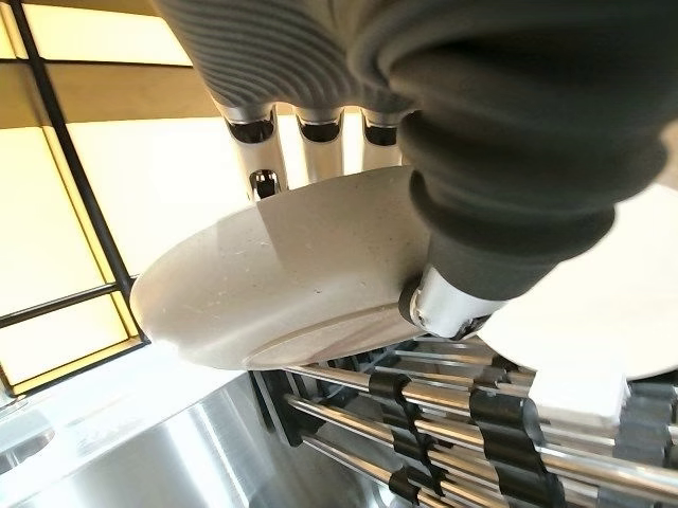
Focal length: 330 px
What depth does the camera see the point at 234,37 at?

I'd estimate 7.2 centimeters.

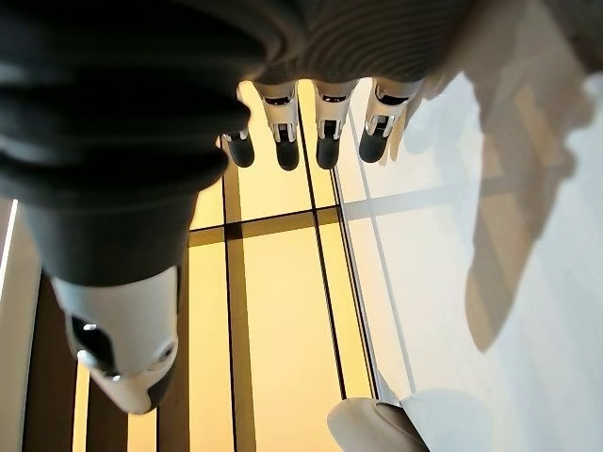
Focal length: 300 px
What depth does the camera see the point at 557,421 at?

I'd estimate 6.8 centimeters.

